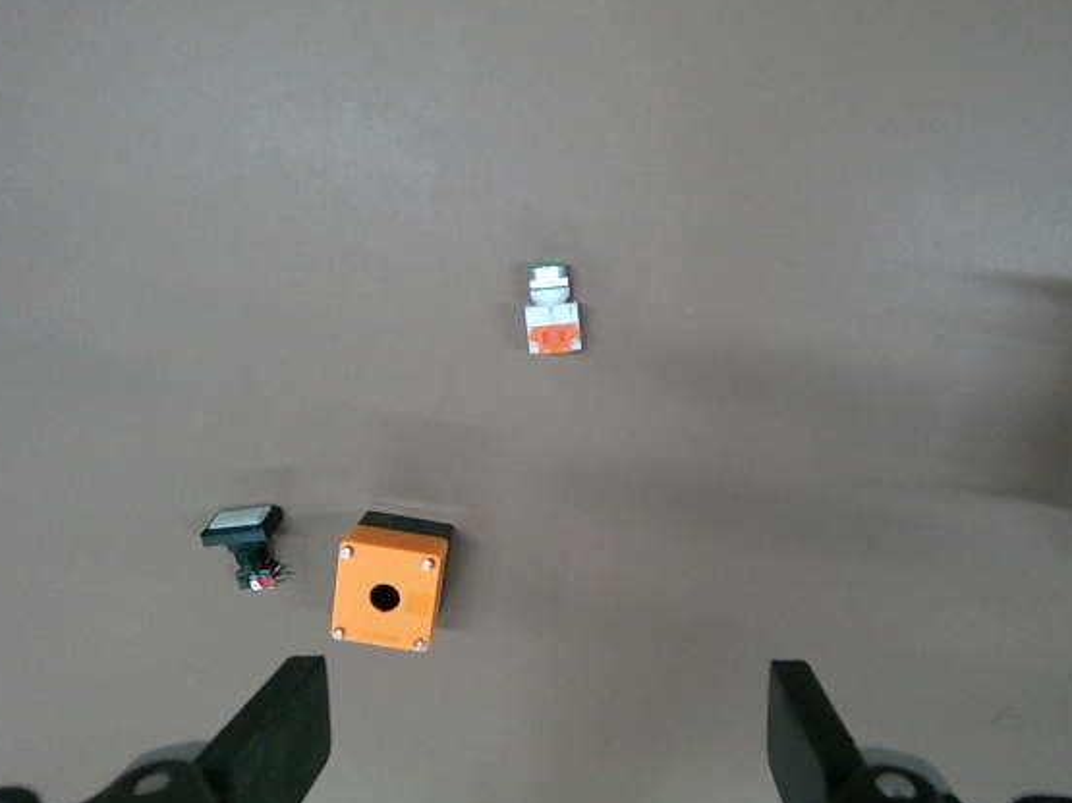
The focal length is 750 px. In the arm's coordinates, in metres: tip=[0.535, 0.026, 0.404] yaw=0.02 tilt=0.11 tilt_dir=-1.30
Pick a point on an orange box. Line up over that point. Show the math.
Orange box: pixel (393, 556)
Going straight down, the gripper lands at: (567, 398)
Offset right in the picture: about -0.126 m
Offset up in the picture: about -0.102 m
Picture right, in the arm's axes = (cos(yaw), sin(yaw)) = (cos(0.02), sin(0.02)) = (1.000, 0.020)
Picture up, in the arm's axes = (-sin(yaw), cos(yaw)) = (-0.020, 1.000)
Move = offset right * picture right + offset up * picture up = -0.126 * (1.000, 0.020) + (-0.102) * (-0.020, 1.000) = (-0.124, -0.105) m
Target = tip + move = (0.535, 0.026) + (-0.124, -0.105) = (0.411, -0.079) m
Distance to move = sqrt((-0.124)^2 + (-0.105)^2) = 0.162 m
Lined up to begin with (within 0.02 m)? 0.162 >= 0.02, so no
